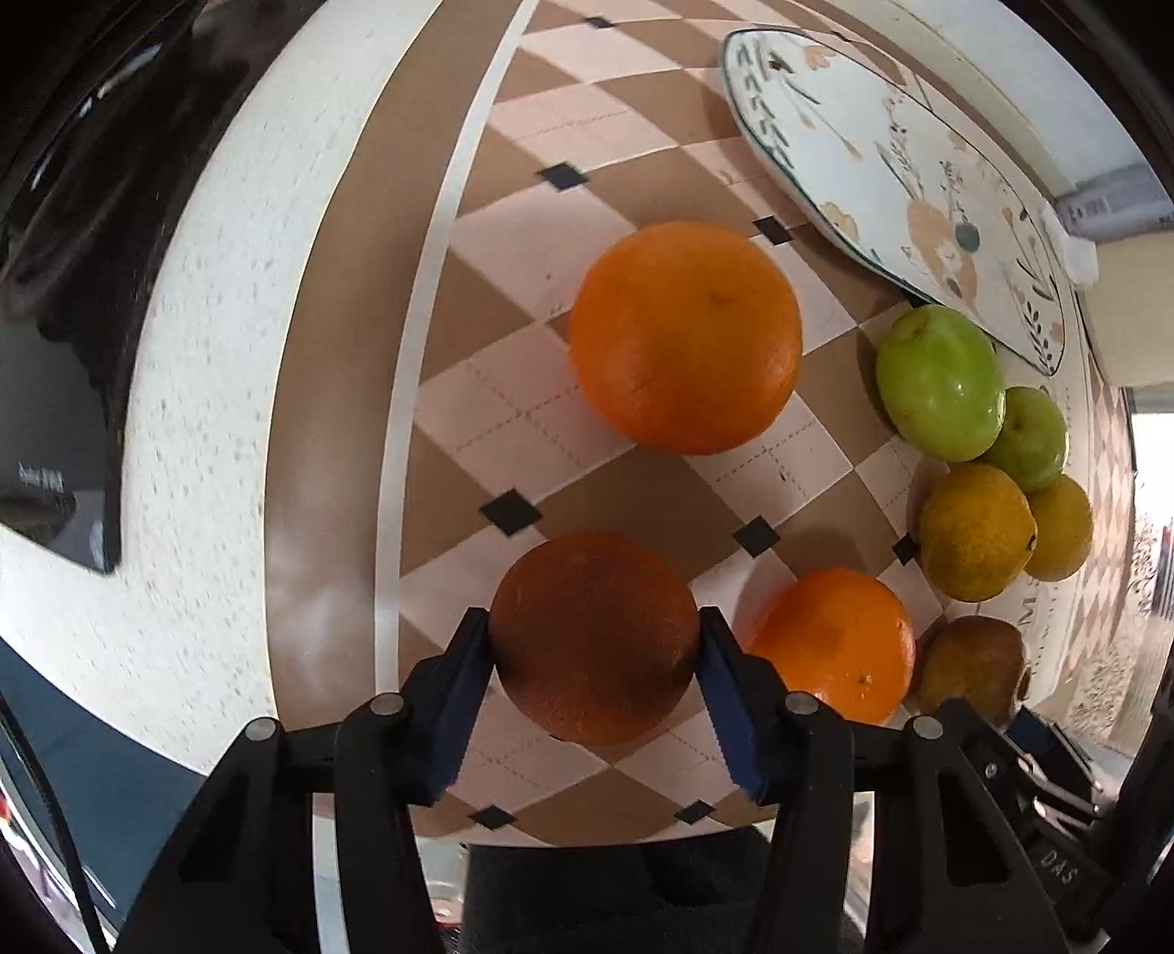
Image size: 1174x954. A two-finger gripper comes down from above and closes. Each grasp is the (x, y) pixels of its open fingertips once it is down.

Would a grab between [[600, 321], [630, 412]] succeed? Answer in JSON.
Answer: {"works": false, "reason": "too_narrow"}

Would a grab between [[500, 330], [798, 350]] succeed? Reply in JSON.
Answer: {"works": true}

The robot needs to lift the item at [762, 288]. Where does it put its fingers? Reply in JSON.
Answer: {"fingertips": [[572, 247], [753, 468]]}

